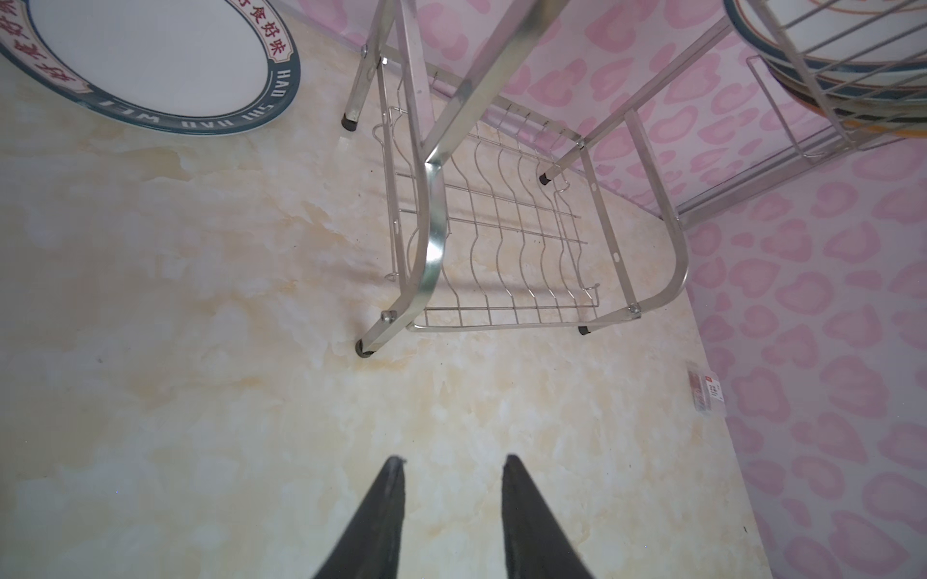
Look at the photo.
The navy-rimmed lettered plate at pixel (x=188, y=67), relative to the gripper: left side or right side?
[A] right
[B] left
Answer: [B]
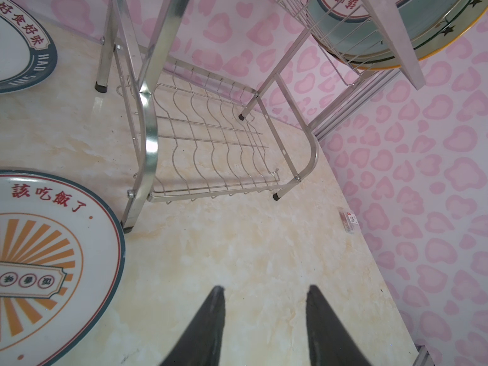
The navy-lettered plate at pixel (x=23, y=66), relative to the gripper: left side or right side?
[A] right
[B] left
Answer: [B]
